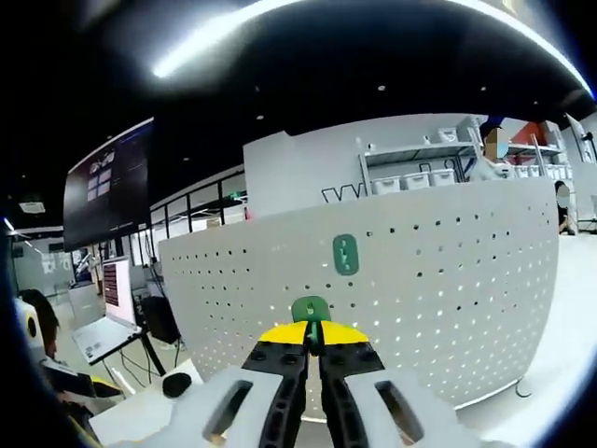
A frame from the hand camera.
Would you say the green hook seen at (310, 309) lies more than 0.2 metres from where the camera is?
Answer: No.
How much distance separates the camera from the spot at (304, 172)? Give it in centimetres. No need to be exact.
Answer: 277 centimetres.
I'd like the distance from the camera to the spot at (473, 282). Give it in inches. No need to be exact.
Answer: 6 inches.
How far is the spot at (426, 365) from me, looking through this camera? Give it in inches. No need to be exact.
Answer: 7 inches.
